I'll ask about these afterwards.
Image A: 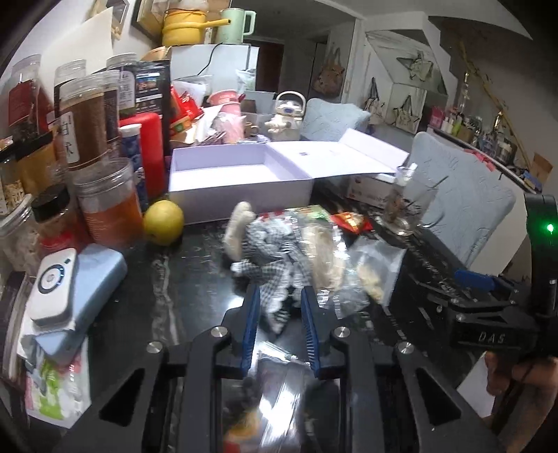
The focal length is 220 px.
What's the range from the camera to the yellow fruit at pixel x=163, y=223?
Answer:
228 mm
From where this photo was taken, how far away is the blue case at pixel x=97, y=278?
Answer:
160 mm
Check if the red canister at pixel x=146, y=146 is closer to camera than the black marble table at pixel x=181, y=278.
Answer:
no
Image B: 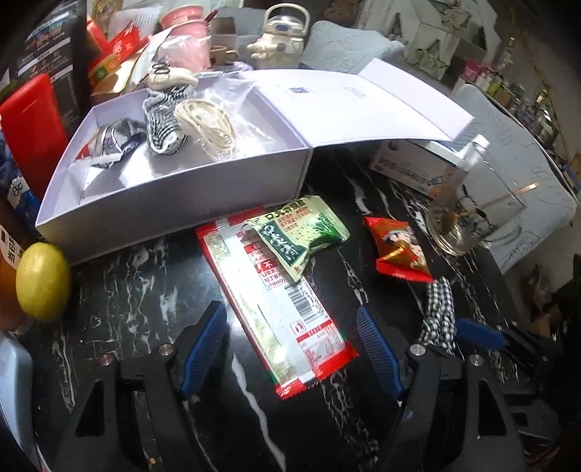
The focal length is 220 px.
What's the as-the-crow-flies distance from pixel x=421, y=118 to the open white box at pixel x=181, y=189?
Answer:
308 mm
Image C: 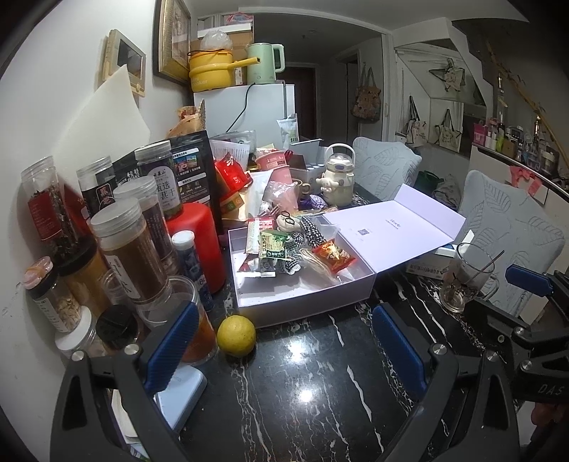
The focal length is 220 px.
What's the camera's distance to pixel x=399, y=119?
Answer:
1665 mm
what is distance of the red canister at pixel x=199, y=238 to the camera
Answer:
318 mm
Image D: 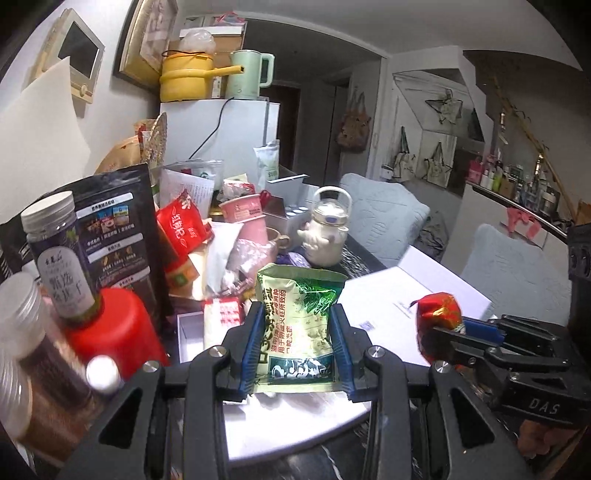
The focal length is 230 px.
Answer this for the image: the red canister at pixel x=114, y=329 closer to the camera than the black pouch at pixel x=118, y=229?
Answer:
yes
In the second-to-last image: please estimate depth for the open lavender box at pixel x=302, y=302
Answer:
312 mm
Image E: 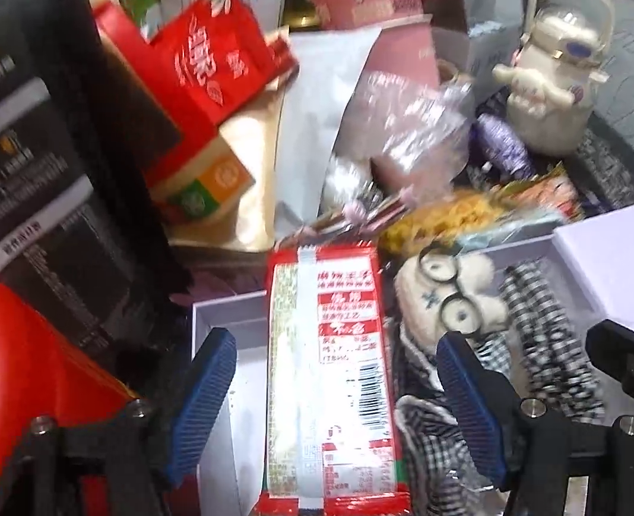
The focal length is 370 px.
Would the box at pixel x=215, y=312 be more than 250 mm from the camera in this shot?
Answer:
no
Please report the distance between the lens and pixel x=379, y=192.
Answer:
199 mm
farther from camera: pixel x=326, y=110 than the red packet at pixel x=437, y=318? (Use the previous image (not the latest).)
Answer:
yes
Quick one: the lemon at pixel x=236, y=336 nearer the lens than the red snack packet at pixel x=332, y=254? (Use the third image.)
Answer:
yes
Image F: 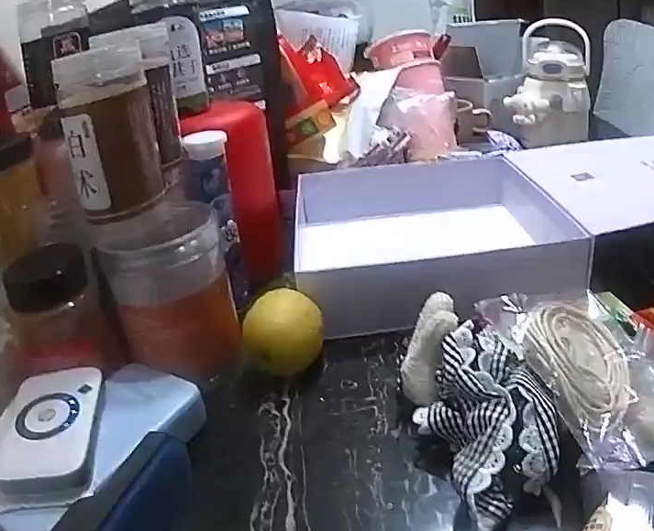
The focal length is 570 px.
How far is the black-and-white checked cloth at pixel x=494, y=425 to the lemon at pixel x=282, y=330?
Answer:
152 mm
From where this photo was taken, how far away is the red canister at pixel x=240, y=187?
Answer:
458 mm
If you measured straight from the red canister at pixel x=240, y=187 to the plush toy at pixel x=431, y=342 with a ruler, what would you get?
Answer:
226 mm
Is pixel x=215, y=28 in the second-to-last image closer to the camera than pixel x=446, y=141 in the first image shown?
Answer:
yes
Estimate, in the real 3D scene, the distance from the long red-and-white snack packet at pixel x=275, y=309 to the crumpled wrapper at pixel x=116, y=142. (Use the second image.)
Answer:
206 mm
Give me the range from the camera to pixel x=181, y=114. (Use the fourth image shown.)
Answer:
706 mm
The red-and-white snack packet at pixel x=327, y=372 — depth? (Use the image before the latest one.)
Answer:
152 mm
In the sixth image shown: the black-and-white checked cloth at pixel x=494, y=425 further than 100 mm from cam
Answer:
yes
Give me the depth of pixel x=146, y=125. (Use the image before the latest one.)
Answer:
143 mm
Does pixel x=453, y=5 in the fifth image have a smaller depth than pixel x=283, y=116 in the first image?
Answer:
yes
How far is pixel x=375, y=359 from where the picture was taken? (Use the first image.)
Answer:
64 mm
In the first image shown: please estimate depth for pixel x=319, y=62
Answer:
2335 mm
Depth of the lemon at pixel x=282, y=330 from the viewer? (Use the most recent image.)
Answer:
353 mm
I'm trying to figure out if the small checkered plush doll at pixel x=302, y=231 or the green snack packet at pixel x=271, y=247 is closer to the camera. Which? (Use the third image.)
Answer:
the green snack packet
